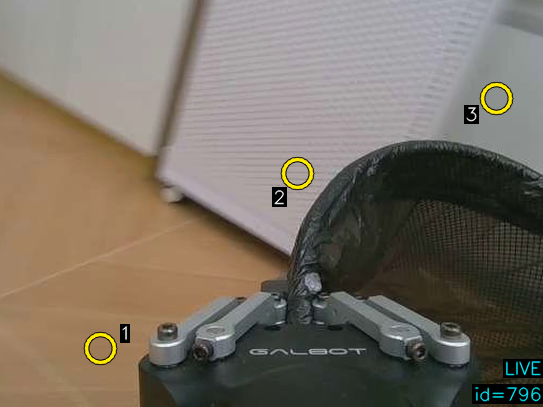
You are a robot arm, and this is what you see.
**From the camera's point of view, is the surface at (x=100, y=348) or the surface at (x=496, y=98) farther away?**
The surface at (x=496, y=98)

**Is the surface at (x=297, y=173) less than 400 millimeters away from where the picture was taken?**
No

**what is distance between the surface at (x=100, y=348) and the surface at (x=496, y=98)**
About 1133 millimeters

